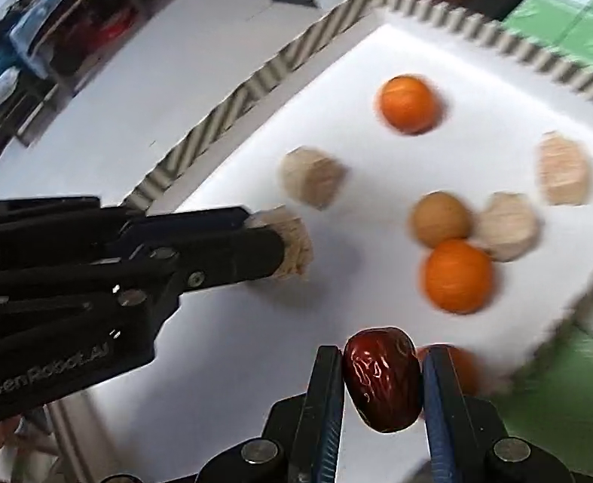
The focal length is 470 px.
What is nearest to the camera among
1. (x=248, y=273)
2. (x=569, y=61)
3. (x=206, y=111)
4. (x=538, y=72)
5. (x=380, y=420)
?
(x=380, y=420)

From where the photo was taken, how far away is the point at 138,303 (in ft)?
0.369

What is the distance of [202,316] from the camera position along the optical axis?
0.256 m

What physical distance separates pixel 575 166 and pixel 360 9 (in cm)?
18.4

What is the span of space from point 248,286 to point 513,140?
0.160 metres

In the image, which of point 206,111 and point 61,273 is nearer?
point 61,273

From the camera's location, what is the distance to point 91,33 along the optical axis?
3.263 metres

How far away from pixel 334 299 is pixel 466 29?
0.169 m

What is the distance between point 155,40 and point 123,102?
604mm

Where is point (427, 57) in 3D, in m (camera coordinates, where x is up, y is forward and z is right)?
(0.117, 0.271, 0.080)

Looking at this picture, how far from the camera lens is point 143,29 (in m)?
3.123

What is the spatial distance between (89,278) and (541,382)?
0.554ft

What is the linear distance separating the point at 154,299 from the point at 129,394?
16.4 cm

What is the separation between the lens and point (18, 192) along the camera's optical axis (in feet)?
9.133

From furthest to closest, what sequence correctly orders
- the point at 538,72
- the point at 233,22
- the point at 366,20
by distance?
the point at 233,22 → the point at 366,20 → the point at 538,72

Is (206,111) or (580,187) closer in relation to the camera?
(580,187)

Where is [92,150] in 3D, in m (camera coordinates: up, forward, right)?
(0.499, 2.403, -1.160)

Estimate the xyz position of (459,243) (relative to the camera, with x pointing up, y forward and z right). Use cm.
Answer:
(-0.1, 18.3, 6.7)

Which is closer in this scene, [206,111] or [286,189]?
[286,189]

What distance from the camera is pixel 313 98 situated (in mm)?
296

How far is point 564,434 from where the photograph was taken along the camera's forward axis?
0.148 meters

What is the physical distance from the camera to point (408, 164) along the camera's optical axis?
23.9 cm

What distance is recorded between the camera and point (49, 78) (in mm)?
3106
